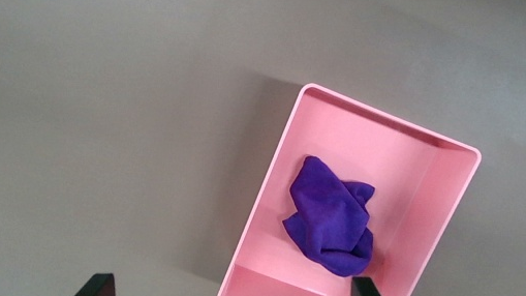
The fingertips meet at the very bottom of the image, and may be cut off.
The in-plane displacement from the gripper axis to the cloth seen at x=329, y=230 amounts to 10.8 cm right and 11.8 cm down.
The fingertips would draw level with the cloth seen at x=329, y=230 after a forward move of 40.0 cm.
